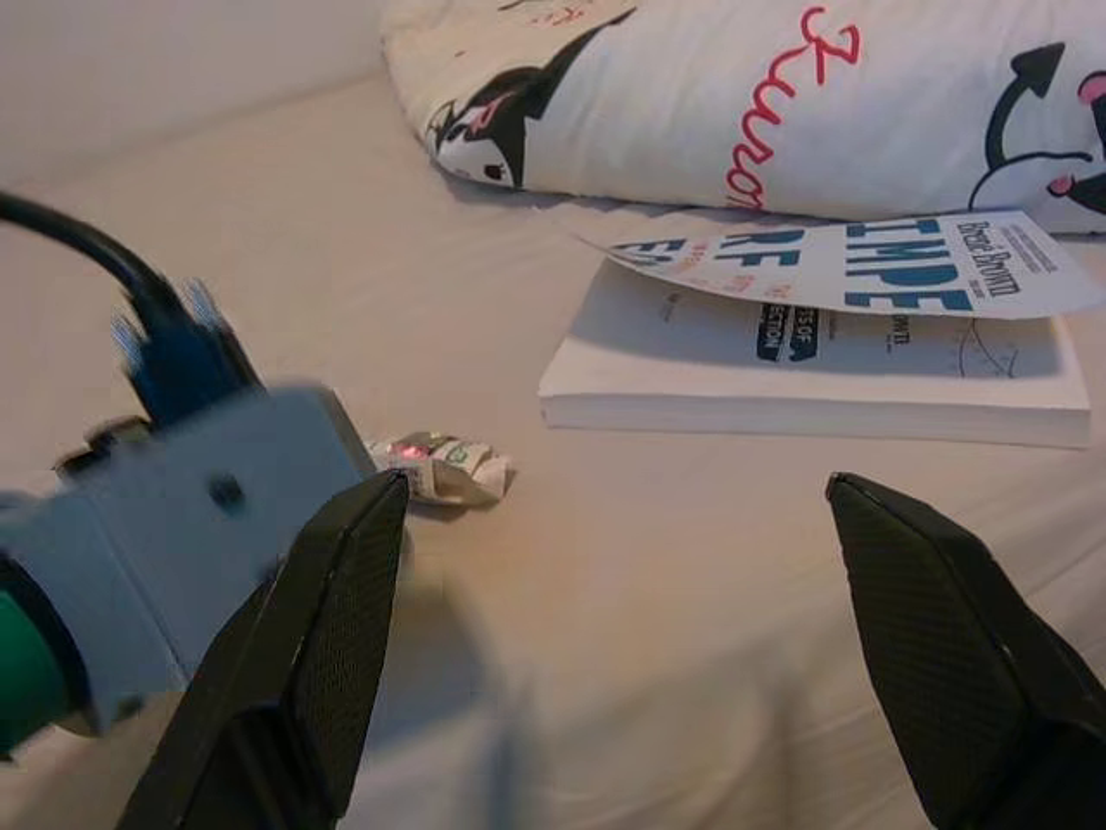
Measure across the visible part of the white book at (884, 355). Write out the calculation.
Physical size ≈ 19.6 cm
Opposite edges: (562, 344), (1076, 363)
Apparent size = √((1076 - 562)² + (363 - 344)²) = 514 px
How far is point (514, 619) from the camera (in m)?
0.226
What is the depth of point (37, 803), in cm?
21.5
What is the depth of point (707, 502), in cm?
24.4
